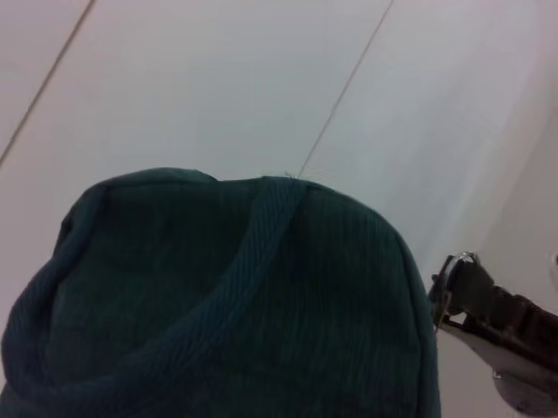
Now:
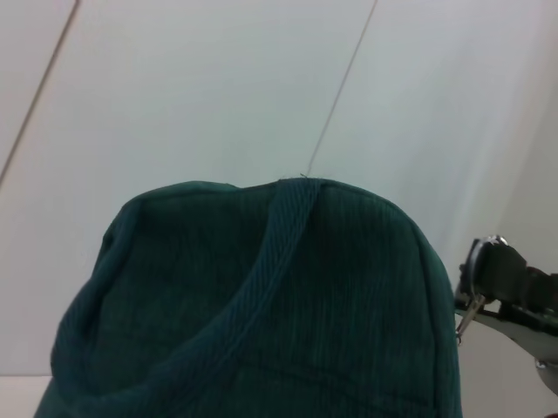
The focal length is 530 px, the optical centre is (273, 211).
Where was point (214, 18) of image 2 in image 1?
[225, 21]
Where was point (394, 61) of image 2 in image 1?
[392, 79]
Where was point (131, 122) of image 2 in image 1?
[135, 110]
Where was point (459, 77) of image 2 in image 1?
[454, 100]
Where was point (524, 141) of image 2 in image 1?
[511, 169]
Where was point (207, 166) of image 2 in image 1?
[203, 160]
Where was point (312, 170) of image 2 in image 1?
[303, 175]
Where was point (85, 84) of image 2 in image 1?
[95, 70]
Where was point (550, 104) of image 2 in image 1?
[540, 136]
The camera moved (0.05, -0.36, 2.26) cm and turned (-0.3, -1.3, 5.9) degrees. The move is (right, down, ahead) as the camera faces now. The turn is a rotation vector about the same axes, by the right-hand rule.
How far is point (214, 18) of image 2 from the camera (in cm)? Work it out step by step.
Same point in image 1: (225, 21)
Lens distortion: small
Without the rotation = (225, 21) rotated by (0.3, 1.3, -5.9) degrees = (218, 24)
Disparity in y = 24 - 18 = 6 px, too small to triangulate
Depth ≈ 48.6 cm
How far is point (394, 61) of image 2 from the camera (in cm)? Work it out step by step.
Same point in image 1: (392, 79)
Lens distortion: small
Without the rotation = (392, 79) rotated by (0.3, 1.3, -5.9) degrees = (390, 63)
Disparity in x = 390 - 394 = -4 px, too small to triangulate
Depth ≈ 73.5 cm
